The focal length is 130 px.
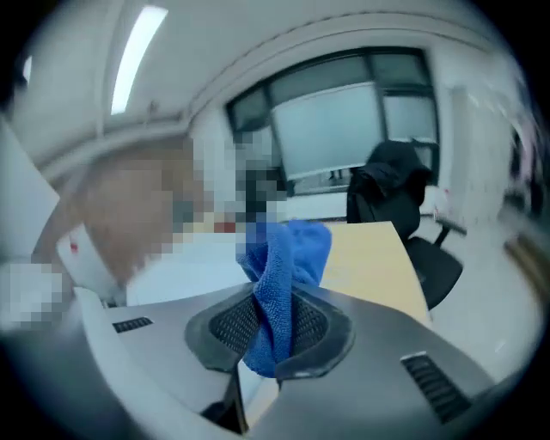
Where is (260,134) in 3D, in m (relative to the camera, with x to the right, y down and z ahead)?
(-0.230, -1.623, 2.260)

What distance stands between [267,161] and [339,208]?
5.405ft

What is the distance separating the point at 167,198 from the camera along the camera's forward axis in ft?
7.787

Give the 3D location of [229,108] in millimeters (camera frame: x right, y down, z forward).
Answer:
(-947, -2377, 2248)

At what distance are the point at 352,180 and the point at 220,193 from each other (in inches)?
115.99

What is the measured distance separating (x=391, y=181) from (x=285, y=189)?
2168mm

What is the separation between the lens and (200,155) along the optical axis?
2743mm

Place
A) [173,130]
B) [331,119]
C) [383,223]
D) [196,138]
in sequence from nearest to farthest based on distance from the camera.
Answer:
[383,223]
[331,119]
[173,130]
[196,138]

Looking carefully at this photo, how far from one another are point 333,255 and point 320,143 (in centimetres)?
206.7

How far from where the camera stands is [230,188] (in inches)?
109.95

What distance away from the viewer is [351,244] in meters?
0.497

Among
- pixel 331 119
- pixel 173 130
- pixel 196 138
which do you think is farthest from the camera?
pixel 196 138

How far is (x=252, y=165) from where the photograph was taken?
8.825 ft

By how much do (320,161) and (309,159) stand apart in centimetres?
18.7

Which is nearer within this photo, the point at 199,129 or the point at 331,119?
the point at 331,119

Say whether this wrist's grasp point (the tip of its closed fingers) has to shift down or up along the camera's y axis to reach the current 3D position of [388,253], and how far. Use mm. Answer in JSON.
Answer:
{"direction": "down", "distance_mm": 81}

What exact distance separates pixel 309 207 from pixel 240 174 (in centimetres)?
159.2

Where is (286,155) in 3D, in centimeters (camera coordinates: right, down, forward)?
(26.0, -116.4, 228.6)

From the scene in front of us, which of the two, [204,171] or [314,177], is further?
[204,171]

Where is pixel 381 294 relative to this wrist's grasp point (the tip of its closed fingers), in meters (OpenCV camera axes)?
(0.325, 0.169, 0.173)

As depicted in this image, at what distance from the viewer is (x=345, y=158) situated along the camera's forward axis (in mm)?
1851

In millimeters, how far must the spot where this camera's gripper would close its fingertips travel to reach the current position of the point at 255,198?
2552

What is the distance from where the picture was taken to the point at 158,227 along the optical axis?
221.8 cm

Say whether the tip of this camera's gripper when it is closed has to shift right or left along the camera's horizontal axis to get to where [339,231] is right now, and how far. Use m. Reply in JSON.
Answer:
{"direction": "right", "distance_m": 0.344}

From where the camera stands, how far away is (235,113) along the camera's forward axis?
7.448 ft

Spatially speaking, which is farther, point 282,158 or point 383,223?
point 282,158

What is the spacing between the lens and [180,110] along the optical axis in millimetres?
2018
